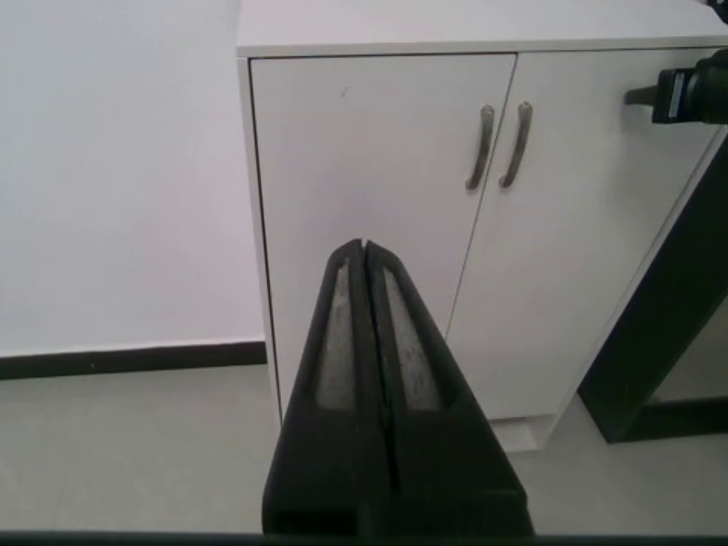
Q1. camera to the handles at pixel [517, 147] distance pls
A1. About 48.9 centimeters

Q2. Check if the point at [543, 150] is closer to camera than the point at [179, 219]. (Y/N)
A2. Y

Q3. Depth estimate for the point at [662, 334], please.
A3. About 80.8 centimeters

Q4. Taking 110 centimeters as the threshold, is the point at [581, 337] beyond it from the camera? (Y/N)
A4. N

